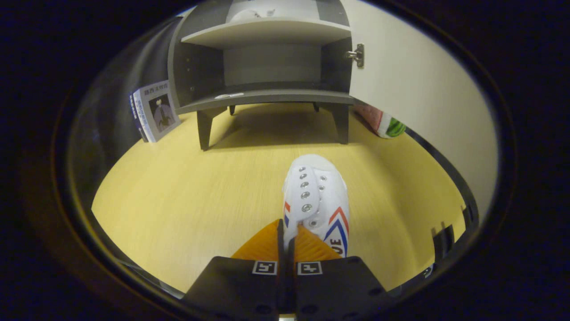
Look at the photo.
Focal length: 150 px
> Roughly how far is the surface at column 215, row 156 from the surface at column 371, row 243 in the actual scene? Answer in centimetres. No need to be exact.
around 29 cm
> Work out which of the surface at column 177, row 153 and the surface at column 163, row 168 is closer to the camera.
the surface at column 163, row 168
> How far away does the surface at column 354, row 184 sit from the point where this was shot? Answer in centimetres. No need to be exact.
around 20 cm
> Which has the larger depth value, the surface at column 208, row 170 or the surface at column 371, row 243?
the surface at column 208, row 170
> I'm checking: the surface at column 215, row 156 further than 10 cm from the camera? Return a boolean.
true
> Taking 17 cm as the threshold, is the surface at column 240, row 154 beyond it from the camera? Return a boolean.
true
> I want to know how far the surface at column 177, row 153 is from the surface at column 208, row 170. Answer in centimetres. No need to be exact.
around 14 cm
